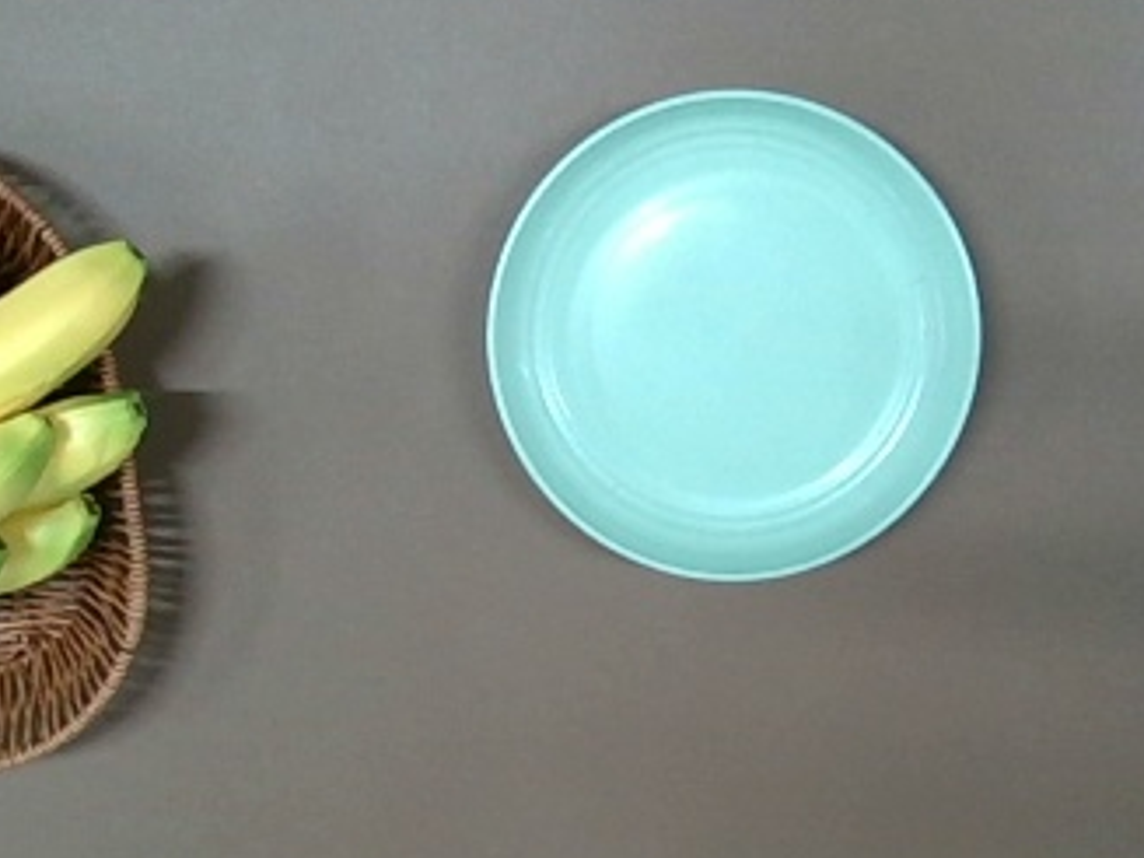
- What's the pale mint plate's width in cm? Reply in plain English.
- For the pale mint plate, the width is 19.9 cm.
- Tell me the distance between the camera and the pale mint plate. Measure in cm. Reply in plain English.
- The distance between the lens and the pale mint plate is 56.4 cm.
